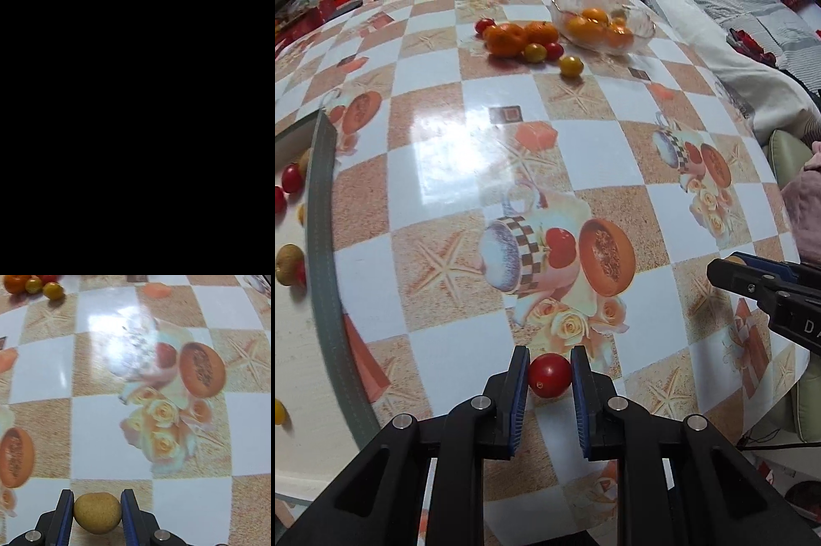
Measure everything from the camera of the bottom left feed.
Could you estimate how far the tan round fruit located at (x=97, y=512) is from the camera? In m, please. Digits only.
0.096

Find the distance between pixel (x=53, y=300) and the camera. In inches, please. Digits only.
7.9

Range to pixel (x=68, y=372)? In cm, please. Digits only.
17.1

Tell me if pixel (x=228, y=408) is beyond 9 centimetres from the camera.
yes

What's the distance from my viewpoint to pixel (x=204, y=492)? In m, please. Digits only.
0.138

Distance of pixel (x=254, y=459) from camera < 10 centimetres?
no

